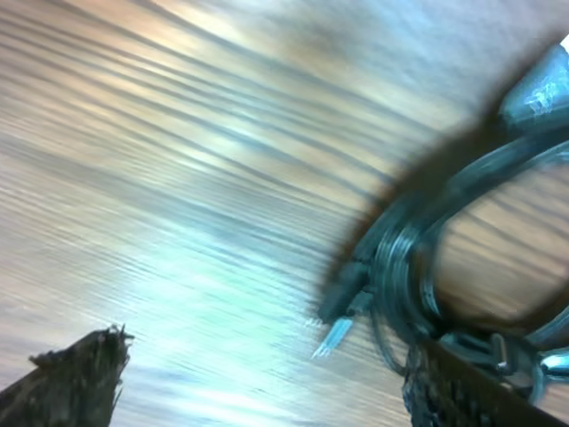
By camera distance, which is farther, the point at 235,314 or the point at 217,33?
the point at 235,314

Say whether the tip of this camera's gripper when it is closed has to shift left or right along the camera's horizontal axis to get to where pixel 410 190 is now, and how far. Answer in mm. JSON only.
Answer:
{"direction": "right", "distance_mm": 53}

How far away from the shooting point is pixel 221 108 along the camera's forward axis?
0.145 metres

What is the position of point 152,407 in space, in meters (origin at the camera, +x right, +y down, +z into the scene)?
(-0.069, 0.101, 0.196)

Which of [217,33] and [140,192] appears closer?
[217,33]

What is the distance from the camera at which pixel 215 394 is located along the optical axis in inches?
7.49

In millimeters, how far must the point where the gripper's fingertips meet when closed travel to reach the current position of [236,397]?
113

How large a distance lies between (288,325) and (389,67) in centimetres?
11.4

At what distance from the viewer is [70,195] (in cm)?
16.0

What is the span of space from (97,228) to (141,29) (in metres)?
0.084

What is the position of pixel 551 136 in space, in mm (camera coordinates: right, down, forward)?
(91, -26, 134)

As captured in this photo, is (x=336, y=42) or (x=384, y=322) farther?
(x=384, y=322)

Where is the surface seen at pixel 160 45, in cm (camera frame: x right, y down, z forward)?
(-4.6, -6.2, 13.8)

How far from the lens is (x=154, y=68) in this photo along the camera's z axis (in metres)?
0.141

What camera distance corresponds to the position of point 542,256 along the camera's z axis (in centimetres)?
15.6

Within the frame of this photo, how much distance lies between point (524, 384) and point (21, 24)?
0.241 meters

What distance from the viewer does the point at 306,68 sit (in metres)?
0.138

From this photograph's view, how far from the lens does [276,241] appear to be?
161mm

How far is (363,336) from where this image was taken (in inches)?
6.82

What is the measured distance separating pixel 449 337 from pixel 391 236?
0.050 m

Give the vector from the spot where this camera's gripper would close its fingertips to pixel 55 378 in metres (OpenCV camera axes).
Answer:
(-0.036, -0.005, -0.030)

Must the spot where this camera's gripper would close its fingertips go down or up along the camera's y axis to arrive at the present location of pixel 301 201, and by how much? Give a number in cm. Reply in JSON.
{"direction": "up", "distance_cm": 3.9}

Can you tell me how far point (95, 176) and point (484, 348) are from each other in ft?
0.565

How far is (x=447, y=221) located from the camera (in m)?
0.152

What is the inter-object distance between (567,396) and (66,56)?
10.04 inches
